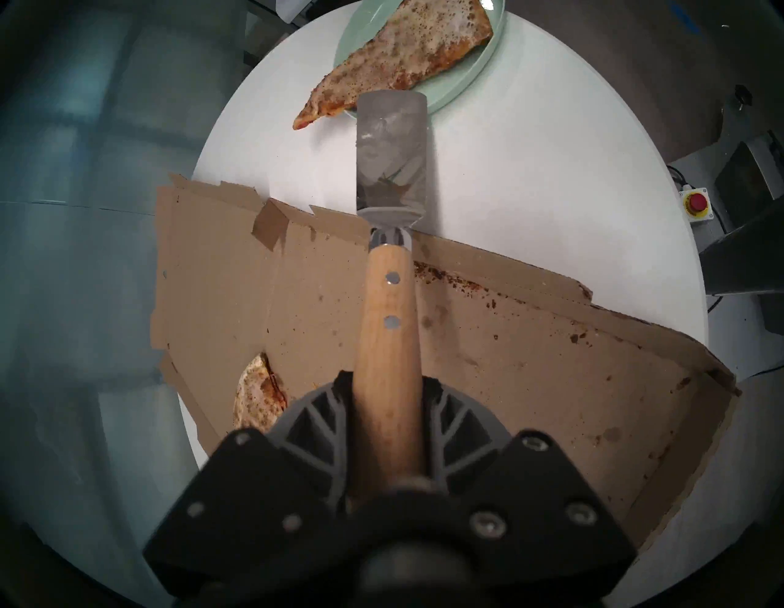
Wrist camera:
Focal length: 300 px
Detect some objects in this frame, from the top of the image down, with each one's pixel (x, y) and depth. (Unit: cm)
- light green plate: [369, 18]; 26.6 cm
- pizza slice: [422, 39]; 22.3 cm
- pizza slice: [259, 400]; 37.6 cm
- open cardboard pizza box: [640, 408]; 15.4 cm

